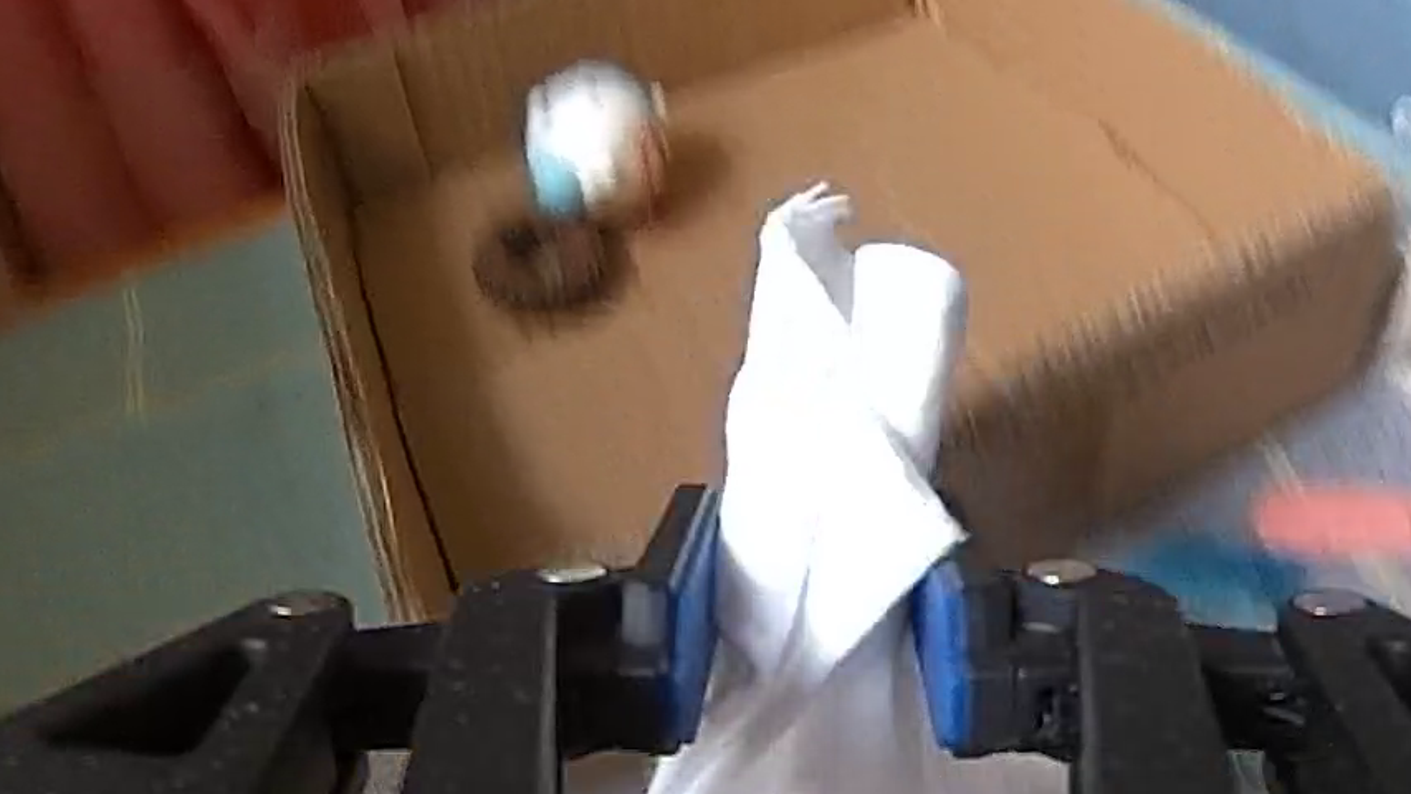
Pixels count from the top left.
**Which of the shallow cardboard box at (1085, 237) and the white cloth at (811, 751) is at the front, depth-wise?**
Should be the white cloth.

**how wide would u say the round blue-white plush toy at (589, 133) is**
I'd say 1.8 inches.

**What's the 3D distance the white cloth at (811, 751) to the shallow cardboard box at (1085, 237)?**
approx 10.8 inches

